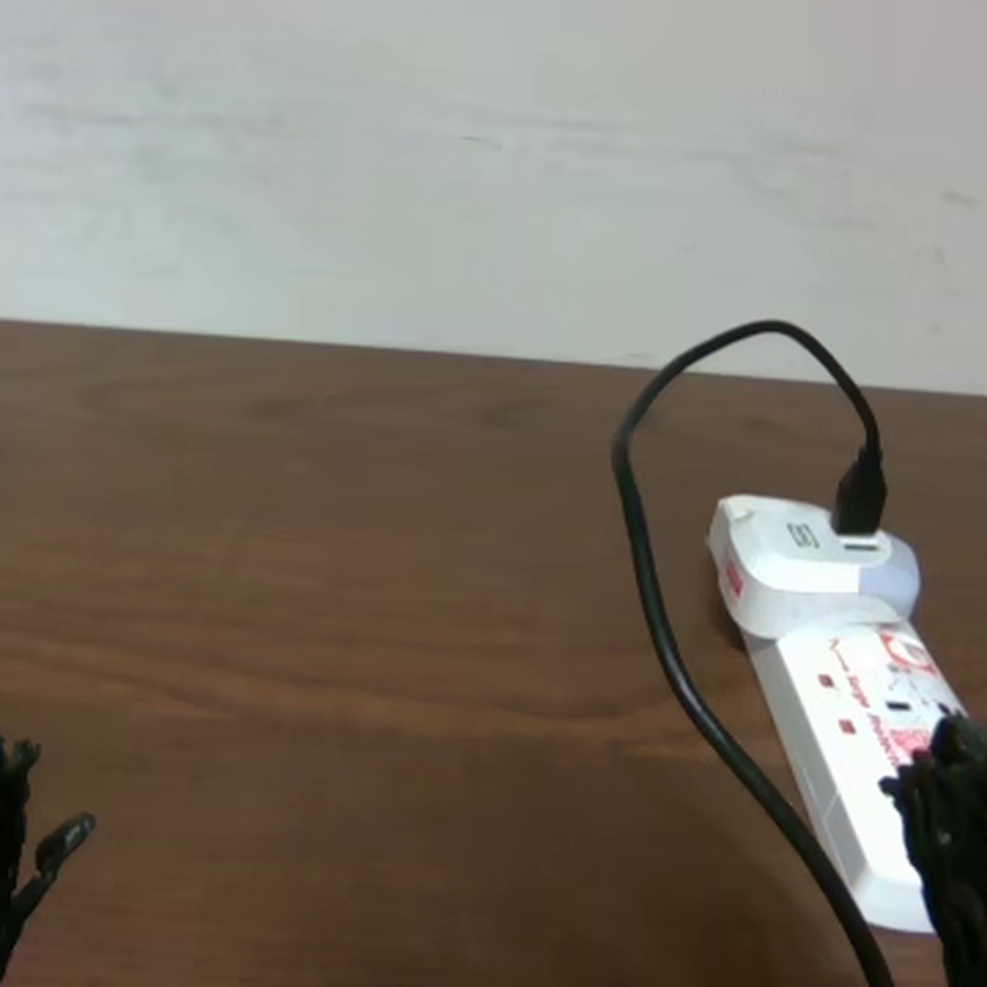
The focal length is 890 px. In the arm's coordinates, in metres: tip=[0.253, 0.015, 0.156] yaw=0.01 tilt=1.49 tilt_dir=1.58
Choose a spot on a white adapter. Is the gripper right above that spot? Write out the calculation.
White adapter: at (821, 590)
Spot straight below the gripper: below the picture
Error right in the picture ≈ 0.141 m
Error up in the picture ≈ 0.205 m
Picture right, in the arm's axes = (cos(yaw), sin(yaw)) = (cos(0.01), sin(0.01)) = (1.000, 0.010)
Picture up, in the arm's axes = (-sin(yaw), cos(yaw)) = (-0.010, 1.000)
Move = error right · picture right + error up · picture up = 0.141 · (1.000, 0.010) + 0.205 · (-0.010, 1.000) = (0.139, 0.206) m
New position = tip + move = (0.253, 0.015) + (0.139, 0.206) = (0.392, 0.221) m
Distance to move = √(0.139² + 0.206²) = 0.249 m
Lined up (within 0.02 m)? 0.249 ≥ 0.02, so no
